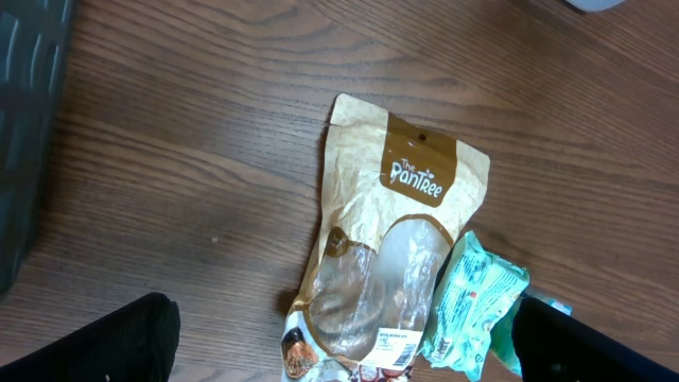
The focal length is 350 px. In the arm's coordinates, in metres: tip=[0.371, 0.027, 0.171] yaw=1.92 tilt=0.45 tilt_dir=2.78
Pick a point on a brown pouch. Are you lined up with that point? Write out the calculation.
Brown pouch: at (404, 174)
Spot straight below the gripper: (269, 208)
Gap right in the image ≈ 0.098 m
Gap up in the image ≈ 0.027 m
Image right, in the arm's axes = (cos(yaw), sin(yaw)) = (cos(1.92), sin(1.92)) = (-0.342, 0.940)
Image up, in the arm's axes = (-sin(yaw), cos(yaw)) = (-0.940, -0.342)
Move = gap right * image right + gap up * image up = 0.098 * (-0.342, 0.940) + 0.027 * (-0.940, -0.342) = (-0.059, 0.083) m
New position = tip + move = (0.371, 0.027) + (-0.059, 0.083) = (0.312, 0.110) m
Length of the move = sqrt((-0.059)^2 + 0.083^2) = 0.102 m
Lined up (within 0.02 m)? 0.102 >= 0.02, so no
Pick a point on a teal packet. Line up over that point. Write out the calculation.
Teal packet: at (482, 285)
Spot straight below the gripper: (269, 208)
Gap right in the image ≈ 0.176 m
Gap up in the image ≈ -0.070 m
Image right, in the arm's axes = (cos(yaw), sin(yaw)) = (cos(1.92), sin(1.92)) = (-0.342, 0.940)
Image up, in the arm's axes = (-sin(yaw), cos(yaw)) = (-0.940, -0.342)
Move = gap right * image right + gap up * image up = 0.176 * (-0.342, 0.940) + (-0.070) * (-0.940, -0.342) = (0.006, 0.189) m
New position = tip + move = (0.371, 0.027) + (0.006, 0.189) = (0.377, 0.216) m
Length of the move = sqrt(0.006^2 + 0.189^2) = 0.189 m
Already lined up (within 0.02 m)? 0.189 >= 0.02, so no
